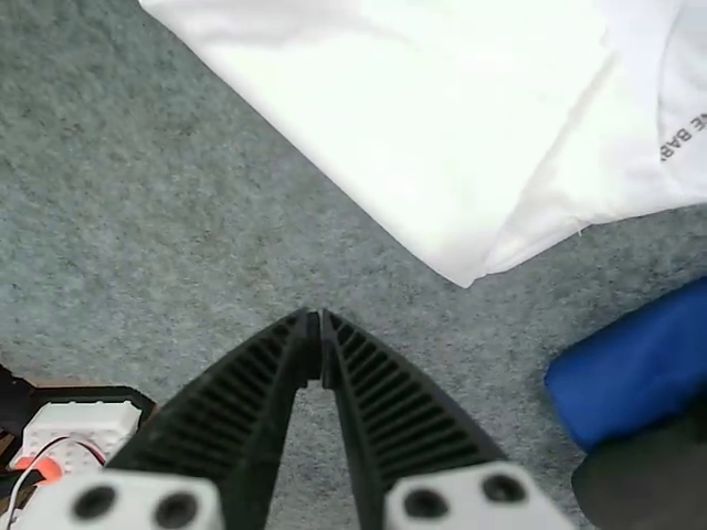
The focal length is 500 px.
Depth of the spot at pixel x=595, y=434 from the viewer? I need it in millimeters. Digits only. 194
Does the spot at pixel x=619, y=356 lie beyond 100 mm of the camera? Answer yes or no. Yes
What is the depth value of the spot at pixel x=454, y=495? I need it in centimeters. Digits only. 7.4
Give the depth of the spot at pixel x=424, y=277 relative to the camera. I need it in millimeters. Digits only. 199
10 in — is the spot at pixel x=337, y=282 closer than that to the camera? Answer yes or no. Yes
